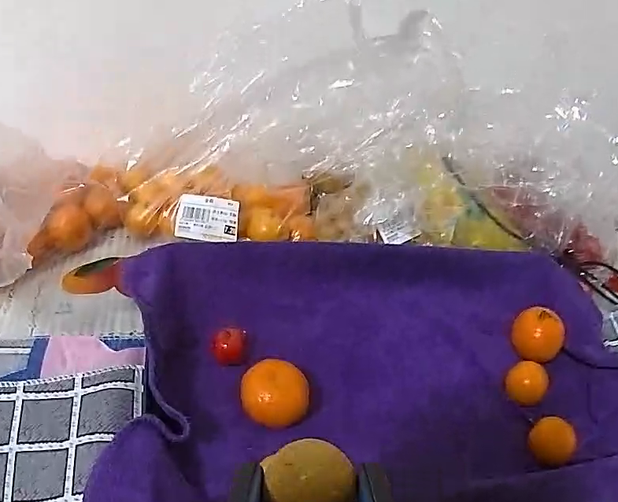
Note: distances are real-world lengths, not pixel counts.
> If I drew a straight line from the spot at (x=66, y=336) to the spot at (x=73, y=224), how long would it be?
Roughly 112 mm
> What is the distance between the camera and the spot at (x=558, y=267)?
Roughly 393 mm
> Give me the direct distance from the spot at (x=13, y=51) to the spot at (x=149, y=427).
Roughly 359 mm
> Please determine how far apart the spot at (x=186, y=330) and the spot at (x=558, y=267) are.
Roughly 317 mm
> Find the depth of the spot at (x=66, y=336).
Roughly 311 mm
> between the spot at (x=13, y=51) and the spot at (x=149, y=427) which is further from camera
The spot at (x=13, y=51)
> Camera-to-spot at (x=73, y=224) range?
Roughly 381 mm
